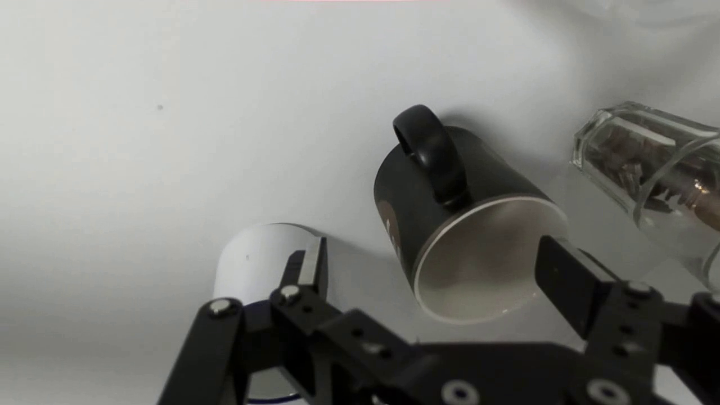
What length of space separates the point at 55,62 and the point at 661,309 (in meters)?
0.265

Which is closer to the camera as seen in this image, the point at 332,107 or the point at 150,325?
the point at 332,107

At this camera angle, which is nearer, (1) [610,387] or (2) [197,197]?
(1) [610,387]

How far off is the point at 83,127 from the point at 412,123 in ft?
0.571

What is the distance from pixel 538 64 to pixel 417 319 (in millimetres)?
221

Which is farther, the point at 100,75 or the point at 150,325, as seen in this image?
the point at 150,325

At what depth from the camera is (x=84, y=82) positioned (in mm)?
206

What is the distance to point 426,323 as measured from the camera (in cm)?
35.8

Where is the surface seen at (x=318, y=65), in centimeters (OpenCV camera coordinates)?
(-2.3, -7.6, 22.5)

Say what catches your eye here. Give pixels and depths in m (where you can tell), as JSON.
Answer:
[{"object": "white mug", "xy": [253, 264], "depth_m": 0.247}, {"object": "drinking glass", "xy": [672, 233]}, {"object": "black mug", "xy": [444, 219], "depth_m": 0.193}]

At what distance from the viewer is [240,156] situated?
24.4 cm

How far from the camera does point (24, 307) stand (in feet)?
0.886

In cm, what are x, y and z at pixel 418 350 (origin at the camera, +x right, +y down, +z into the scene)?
(1.2, 3.2, 8.8)

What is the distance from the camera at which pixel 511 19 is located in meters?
0.234

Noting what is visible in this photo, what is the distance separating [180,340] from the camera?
1.028ft

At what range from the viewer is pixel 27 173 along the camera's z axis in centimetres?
22.4

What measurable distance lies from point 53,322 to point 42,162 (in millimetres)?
126

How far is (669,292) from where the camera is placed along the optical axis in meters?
0.389
